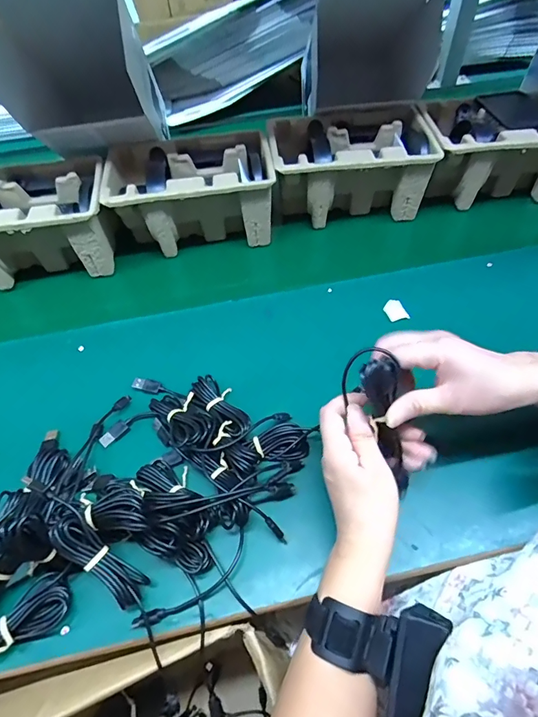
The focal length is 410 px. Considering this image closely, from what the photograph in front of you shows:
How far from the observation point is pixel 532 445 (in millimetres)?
407

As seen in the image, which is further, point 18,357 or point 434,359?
point 18,357

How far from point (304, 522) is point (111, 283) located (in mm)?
431

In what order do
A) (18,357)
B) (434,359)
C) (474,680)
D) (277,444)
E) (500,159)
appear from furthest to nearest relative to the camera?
(500,159)
(18,357)
(277,444)
(434,359)
(474,680)

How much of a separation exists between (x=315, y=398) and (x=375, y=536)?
11.22 inches

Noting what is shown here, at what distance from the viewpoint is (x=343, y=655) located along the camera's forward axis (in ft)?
0.88

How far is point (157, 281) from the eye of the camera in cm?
61.5

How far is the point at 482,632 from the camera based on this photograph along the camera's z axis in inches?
9.35

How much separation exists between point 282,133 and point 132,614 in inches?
26.06

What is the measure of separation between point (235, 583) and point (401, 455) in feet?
0.58

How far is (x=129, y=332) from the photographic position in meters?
0.52

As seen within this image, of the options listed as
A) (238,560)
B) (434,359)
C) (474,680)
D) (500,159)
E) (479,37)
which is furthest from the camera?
(479,37)

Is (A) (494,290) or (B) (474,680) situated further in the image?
(A) (494,290)

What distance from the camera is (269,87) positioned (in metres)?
1.01

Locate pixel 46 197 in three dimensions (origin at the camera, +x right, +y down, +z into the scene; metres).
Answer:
(-0.310, -0.226, 0.579)

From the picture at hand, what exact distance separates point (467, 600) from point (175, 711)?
39.9 cm

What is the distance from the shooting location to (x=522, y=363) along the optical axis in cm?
32.5

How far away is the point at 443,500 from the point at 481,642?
0.16 metres

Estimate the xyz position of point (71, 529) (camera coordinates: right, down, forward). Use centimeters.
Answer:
(-15.7, 13.6, 33.0)

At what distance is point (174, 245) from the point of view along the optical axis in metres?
0.60

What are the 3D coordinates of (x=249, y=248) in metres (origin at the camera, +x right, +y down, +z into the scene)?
(-0.028, -0.165, 0.617)

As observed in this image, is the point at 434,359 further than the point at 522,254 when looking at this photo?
No

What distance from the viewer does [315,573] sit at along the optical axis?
0.35m
